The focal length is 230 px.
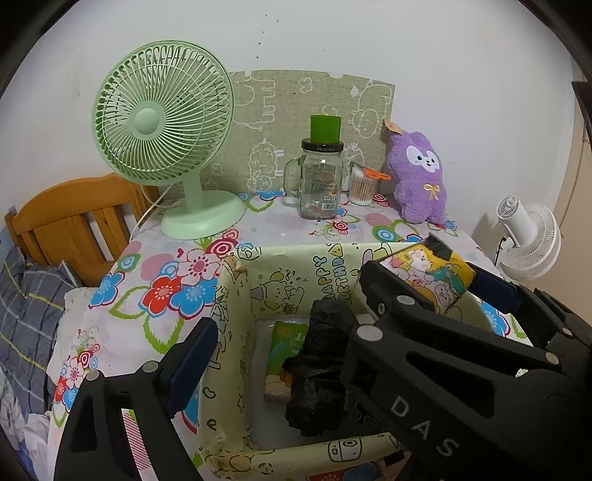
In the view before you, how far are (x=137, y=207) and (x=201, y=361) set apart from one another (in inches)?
20.71

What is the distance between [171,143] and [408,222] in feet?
1.427

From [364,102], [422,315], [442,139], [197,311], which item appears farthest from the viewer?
[442,139]

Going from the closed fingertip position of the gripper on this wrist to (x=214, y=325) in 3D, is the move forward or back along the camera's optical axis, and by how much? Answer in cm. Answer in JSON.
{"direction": "back", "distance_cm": 2.9}

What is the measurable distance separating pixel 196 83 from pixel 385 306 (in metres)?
0.290

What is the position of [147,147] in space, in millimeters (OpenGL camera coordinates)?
(-192, 142, -216)

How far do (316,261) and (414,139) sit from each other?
436 millimetres

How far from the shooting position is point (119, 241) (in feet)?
1.643

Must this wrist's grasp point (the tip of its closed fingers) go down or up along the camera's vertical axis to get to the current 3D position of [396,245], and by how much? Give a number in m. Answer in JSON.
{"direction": "up", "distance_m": 0.047}

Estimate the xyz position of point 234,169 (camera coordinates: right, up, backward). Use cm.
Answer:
(-14.5, 20.1, -47.2)

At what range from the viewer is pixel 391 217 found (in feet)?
1.417

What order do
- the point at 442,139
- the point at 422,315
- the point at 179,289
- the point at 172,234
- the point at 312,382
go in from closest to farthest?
the point at 422,315
the point at 312,382
the point at 179,289
the point at 172,234
the point at 442,139

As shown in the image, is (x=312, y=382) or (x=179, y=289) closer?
(x=312, y=382)

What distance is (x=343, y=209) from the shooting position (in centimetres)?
44.5

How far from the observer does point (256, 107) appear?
1.279 feet

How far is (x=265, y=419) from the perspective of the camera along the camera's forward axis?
151mm

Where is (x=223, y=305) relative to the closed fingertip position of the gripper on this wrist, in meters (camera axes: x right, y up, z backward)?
(-0.047, 0.005, -0.006)

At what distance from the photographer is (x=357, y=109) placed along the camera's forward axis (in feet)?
1.329

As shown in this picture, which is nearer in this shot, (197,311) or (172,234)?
(197,311)

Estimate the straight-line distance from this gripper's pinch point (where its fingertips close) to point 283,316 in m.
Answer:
0.092

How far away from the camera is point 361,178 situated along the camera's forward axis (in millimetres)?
431

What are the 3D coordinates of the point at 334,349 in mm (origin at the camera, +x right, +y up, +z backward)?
(24, -61, -144)

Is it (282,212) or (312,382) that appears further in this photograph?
(282,212)

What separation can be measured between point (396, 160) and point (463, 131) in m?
0.282

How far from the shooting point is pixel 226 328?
13.0 cm

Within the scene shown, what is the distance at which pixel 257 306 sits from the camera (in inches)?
8.26

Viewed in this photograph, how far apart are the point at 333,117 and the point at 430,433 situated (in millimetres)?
387
